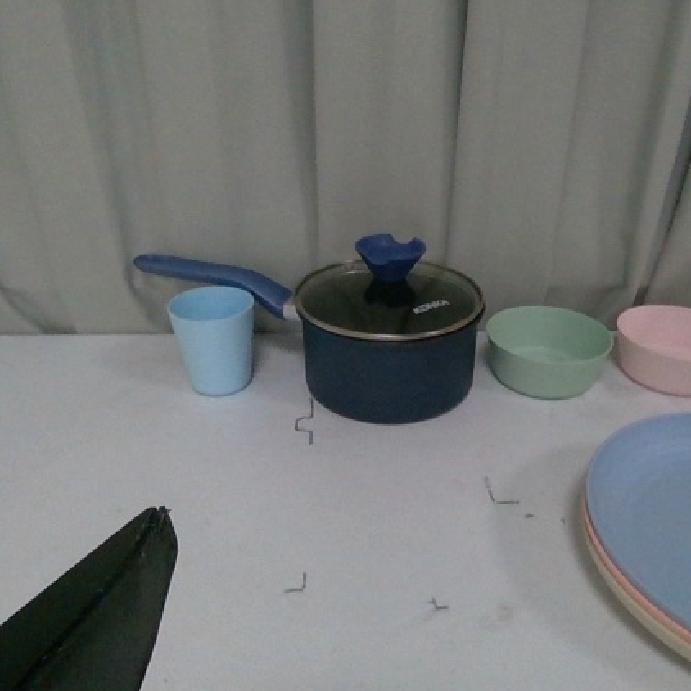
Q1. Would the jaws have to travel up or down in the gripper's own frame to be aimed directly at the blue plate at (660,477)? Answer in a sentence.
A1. In the gripper's own frame, the vertical direction toward the blue plate at (660,477) is down.

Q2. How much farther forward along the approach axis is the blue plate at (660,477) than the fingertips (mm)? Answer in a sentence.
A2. The forward offset of the blue plate at (660,477) from the gripper's fingertips along the tool axis is 309 mm.

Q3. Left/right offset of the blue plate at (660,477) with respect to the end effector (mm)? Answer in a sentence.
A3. I need to move sideways to line up with the blue plate at (660,477), and the move is 211 mm to the right.

